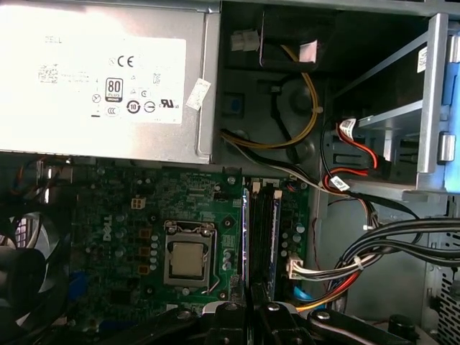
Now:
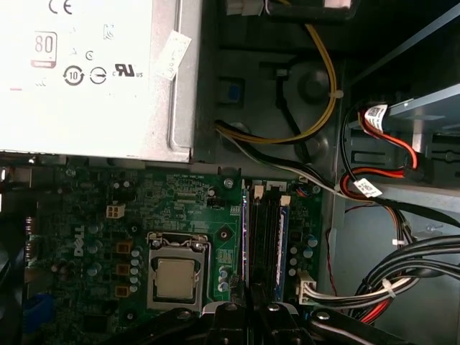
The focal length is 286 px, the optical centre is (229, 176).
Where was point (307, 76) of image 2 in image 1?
[297, 91]
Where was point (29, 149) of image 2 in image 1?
[103, 155]
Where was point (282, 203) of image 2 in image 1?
[275, 197]
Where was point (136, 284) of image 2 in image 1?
[155, 264]
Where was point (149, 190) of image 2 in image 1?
[166, 186]
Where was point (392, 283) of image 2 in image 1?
[361, 259]
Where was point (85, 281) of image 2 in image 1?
[112, 261]
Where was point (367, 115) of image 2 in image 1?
[341, 126]
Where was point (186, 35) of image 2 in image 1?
[207, 81]
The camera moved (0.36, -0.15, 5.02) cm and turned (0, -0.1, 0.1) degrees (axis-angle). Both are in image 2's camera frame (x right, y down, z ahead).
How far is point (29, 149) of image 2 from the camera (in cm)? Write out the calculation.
In image 1: (103, 155)
Lens distortion: small
Without the rotation = (103, 155) rotated by (0, 0.1, -0.1) degrees = (104, 155)
Shift in x = 104 - 29 = 75 px
Pixels from centre = 104 - 229 = -125 px
Depth = (focal length × move right - pixels from centre × move ahead) / shift = (286 × 0.36 - (-125) × 5.02) / 75 = (102.96 - (-627.5)) / 75 = 730.46 / 75 = 9.7 cm
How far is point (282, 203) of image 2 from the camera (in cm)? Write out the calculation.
In image 1: (275, 197)
Lens distortion: small
Without the rotation = (275, 197) rotated by (0, 0.1, -0.1) degrees = (276, 197)
Shift in x = 276 - 282 = -6 px, too small to triangulate
Depth by eye ≈ 21.9 cm
